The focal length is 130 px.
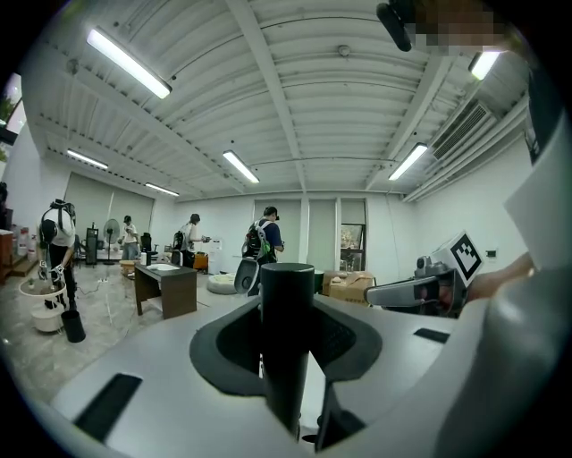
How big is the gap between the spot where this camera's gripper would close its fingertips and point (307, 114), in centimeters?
215.0

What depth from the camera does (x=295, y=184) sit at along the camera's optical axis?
3.627 metres

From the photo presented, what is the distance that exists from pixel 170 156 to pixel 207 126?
1.485 m

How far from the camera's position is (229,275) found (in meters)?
3.199

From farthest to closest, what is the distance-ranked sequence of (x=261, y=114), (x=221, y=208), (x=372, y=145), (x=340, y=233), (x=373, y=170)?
(x=221, y=208), (x=340, y=233), (x=373, y=170), (x=372, y=145), (x=261, y=114)

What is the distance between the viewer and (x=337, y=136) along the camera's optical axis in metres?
1.803

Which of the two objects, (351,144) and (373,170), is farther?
(373,170)

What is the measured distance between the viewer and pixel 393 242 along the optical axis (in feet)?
9.766

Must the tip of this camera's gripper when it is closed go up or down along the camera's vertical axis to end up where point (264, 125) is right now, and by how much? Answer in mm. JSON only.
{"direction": "up", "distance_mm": 1635}

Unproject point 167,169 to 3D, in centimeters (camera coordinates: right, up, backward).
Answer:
(-304.2, 161.5, -276.0)

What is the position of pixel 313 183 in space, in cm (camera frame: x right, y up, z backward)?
(86.0, 126.4, -351.0)

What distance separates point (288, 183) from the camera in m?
3.674

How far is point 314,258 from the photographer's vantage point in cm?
366.4

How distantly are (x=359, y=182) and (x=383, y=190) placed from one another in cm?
69.2

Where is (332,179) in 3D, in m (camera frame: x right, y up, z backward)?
(1.291, 1.304, -3.212)

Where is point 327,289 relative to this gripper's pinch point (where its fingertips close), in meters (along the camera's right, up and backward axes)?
(0.998, -1.256, -2.618)

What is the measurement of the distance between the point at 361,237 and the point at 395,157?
220.5 cm

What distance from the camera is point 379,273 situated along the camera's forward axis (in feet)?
9.878

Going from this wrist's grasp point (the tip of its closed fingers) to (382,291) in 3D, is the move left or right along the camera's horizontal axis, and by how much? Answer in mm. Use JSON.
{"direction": "right", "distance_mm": 132}

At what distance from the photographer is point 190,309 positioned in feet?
4.102

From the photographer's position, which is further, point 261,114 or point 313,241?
point 313,241

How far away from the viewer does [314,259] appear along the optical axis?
144.19 inches

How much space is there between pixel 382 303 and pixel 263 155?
9.416 feet

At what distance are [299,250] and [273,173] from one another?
7.082 ft

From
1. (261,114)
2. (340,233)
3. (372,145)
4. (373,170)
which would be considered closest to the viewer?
(261,114)

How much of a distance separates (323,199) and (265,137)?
2.374m
